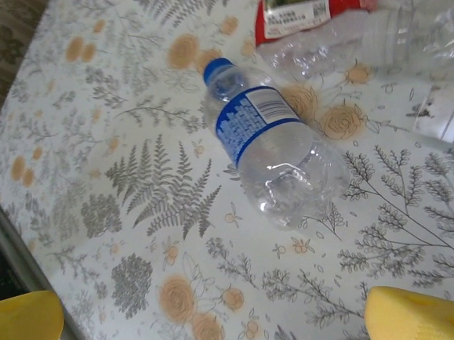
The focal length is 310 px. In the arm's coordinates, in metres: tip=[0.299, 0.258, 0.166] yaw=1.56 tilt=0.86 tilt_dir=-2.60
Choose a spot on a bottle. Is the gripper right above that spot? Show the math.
Bottle: at (292, 171)
Spot straight below the gripper: (321, 284)
Offset right in the image ~ 0.004 m
Offset up in the image ~ 0.064 m
Image right, in the arm's axes = (cos(yaw), sin(yaw)) = (cos(1.56), sin(1.56)) = (0.011, 1.000)
Image up, in the arm's axes = (-sin(yaw), cos(yaw)) = (-1.000, 0.011)
Move = offset right * image right + offset up * image up = 0.004 * (0.011, 1.000) + 0.064 * (-1.000, 0.011) = (-0.064, 0.005) m
Goal = tip + move = (0.299, 0.258) + (-0.064, 0.005) = (0.235, 0.263) m
Distance to move = sqrt((-0.064)**2 + 0.005**2) = 0.064 m
Lined up (within 0.02 m)? 0.064 >= 0.02, so no
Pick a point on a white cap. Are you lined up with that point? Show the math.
White cap: at (379, 41)
Spot straight below the gripper: (321, 284)
Offset right in the image ~ 0.059 m
Offset up in the image ~ 0.142 m
Image right, in the arm's axes = (cos(yaw), sin(yaw)) = (cos(1.56), sin(1.56)) = (0.011, 1.000)
Image up, in the arm's axes = (-sin(yaw), cos(yaw)) = (-1.000, 0.011)
Move = offset right * image right + offset up * image up = 0.059 * (0.011, 1.000) + 0.142 * (-1.000, 0.011) = (-0.141, 0.061) m
Goal = tip + move = (0.299, 0.258) + (-0.141, 0.061) = (0.158, 0.319) m
Distance to move = sqrt((-0.141)**2 + 0.061**2) = 0.154 m
Lined up (within 0.02 m)? 0.154 >= 0.02, so no
